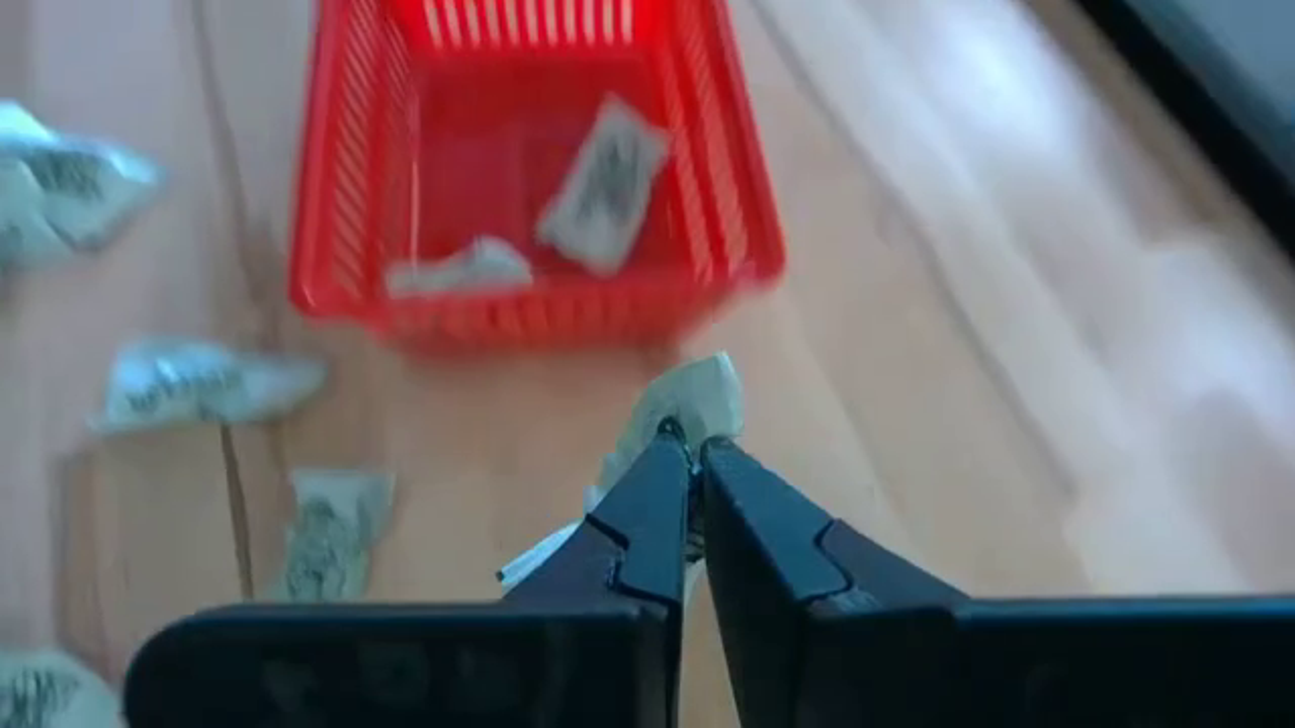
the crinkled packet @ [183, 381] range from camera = 18.4 cm
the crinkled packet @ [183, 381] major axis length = 6.0 cm
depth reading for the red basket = 24.0 cm
